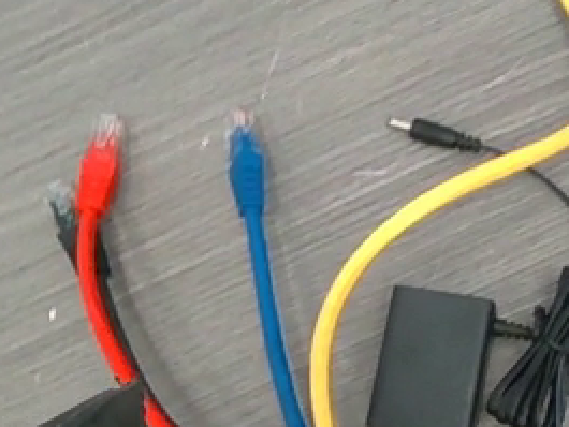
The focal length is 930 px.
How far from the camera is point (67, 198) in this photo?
37.5 centimetres

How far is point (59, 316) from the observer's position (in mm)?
359

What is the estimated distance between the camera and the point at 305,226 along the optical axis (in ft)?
1.141

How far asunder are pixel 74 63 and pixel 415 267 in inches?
6.44

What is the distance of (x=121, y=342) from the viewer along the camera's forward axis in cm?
33.6

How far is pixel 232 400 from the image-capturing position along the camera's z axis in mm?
333

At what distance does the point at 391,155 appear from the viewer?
0.349 metres

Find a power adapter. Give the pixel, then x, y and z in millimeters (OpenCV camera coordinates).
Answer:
(434, 367), at (50, 51, 299)

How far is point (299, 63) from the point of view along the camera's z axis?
37.1 cm

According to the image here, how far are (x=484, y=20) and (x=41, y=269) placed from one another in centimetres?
19.3

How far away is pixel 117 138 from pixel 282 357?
114 millimetres

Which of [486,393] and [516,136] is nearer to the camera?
[486,393]

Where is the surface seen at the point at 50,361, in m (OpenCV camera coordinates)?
(-0.085, 0.056, 0.354)

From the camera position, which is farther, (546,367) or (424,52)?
(424,52)

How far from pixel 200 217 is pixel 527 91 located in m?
0.131

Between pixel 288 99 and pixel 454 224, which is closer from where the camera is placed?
pixel 454 224

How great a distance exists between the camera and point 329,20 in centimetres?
37.4

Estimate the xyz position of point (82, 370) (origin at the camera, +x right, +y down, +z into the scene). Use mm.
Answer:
(-73, 58, 350)
